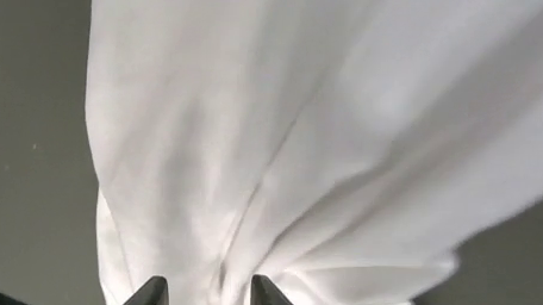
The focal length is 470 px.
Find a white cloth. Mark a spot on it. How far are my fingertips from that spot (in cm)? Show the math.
Where the fingertips would meet: at (208, 284), depth ≈ 14.9 cm
White cloth: at (322, 106), depth ≈ 16.2 cm
Forward = object depth − fingertip depth = 16.2 − 14.9 = 1.3 cm
Right of the fingertips ≈ 3.9 cm
Down from the fingertips ≈ -6.0 cm
Straight-line distance = √(forward² + right² + down²) = √(1.3² + 3.9² + (-6.0)²) = 7.3 cm
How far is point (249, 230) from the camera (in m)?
0.195
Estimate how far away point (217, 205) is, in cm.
19.5
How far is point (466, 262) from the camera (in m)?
0.175
